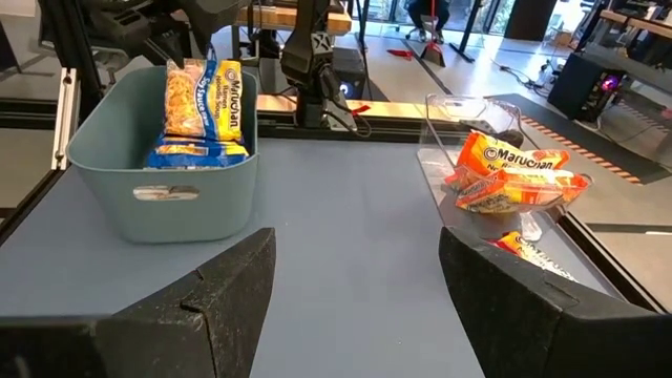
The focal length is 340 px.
[request] Dragging the bin seen at column 196, row 209 to the right in the image: toward the centre or away from the centre?
[reply] toward the centre
[request] If x were measured rightward from the left edge, which of the bin seen at column 196, row 209 and the image centre would have the higher x, the object or the centre?
[reply] the centre
